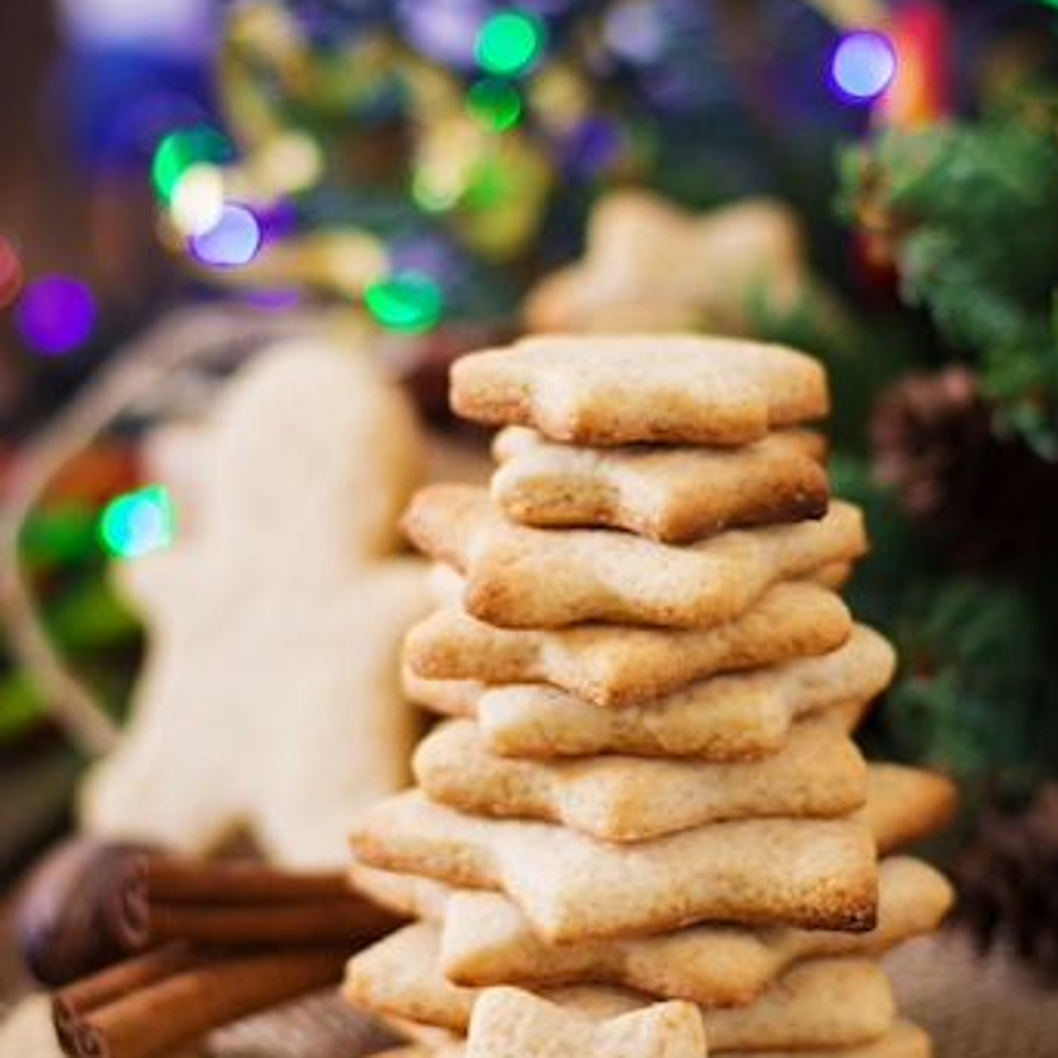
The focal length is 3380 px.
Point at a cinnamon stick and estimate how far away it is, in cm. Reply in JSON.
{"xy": [177, 907], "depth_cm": 48.9}
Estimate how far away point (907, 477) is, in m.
0.528
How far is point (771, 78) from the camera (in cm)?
68.4
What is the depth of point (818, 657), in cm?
44.3
